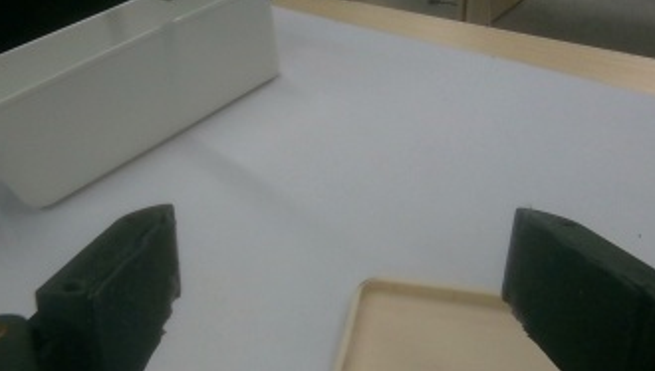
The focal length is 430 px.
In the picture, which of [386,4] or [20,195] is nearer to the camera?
[20,195]

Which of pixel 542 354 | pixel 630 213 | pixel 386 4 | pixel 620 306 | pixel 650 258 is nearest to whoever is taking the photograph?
pixel 620 306

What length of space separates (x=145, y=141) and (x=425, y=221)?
0.800 ft

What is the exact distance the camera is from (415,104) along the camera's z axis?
37.5cm

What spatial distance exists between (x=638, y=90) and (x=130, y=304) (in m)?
0.44

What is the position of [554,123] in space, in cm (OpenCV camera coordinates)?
(16.8, -4.5, 33.1)

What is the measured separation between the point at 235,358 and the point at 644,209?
0.820 ft

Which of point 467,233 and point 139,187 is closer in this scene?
point 467,233

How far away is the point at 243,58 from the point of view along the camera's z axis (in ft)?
1.31

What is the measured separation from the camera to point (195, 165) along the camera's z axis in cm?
35.2

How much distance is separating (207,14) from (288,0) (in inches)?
13.83

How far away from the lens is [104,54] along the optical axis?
313 mm

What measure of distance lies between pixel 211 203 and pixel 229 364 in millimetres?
128

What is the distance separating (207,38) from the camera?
36.5cm

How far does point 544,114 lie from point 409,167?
118mm

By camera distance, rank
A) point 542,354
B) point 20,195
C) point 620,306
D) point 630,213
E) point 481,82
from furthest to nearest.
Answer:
point 481,82 > point 20,195 > point 630,213 > point 542,354 > point 620,306

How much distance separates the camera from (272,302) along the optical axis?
0.25 meters

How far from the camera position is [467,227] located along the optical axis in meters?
0.27

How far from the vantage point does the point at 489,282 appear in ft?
0.79

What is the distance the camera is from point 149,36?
331mm

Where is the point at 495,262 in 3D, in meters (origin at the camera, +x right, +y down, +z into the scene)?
(0.094, 0.044, 0.248)

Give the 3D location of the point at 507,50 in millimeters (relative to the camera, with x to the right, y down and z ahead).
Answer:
(187, -140, 465)

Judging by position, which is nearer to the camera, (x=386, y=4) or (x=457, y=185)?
(x=457, y=185)
